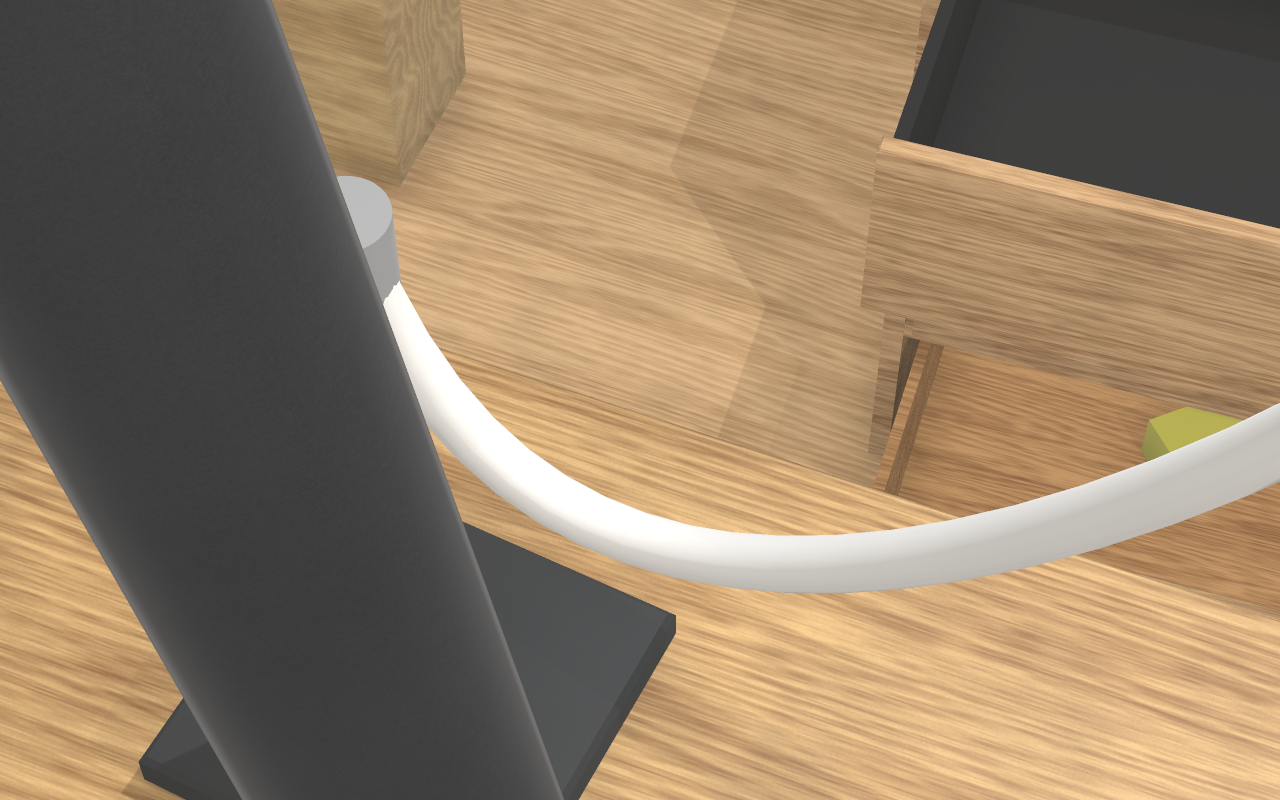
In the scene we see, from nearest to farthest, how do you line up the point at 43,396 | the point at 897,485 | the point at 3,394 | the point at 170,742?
the point at 43,396, the point at 170,742, the point at 3,394, the point at 897,485

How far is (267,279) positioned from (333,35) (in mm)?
1725

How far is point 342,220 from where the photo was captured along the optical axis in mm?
289

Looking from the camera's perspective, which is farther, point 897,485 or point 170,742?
point 897,485

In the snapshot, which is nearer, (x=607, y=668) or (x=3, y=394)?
(x=607, y=668)

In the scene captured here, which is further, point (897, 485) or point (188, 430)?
point (897, 485)

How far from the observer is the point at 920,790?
0.78 metres

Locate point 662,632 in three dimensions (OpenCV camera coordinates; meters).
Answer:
(0.007, 0.070, 0.799)

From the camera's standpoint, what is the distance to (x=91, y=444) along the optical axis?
28.9cm

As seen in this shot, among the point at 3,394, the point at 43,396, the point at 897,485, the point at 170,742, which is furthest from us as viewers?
the point at 897,485

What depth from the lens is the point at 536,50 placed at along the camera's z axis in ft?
7.14

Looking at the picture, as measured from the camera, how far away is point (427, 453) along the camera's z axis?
12.77 inches

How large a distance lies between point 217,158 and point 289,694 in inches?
3.65

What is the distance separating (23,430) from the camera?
859mm

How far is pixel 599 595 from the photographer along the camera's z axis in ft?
2.64

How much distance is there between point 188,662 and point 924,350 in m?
1.54

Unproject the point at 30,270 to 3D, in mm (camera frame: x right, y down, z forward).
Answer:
(-61, -13, 262)

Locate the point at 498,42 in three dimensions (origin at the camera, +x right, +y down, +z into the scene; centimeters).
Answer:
(-11.7, -29.6, 218.1)

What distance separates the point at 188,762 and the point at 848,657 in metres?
0.20

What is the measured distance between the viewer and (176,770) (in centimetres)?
77.1

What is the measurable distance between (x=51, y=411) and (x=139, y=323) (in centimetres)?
2.3

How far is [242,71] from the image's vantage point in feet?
0.85

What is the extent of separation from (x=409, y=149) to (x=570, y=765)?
135.4 centimetres
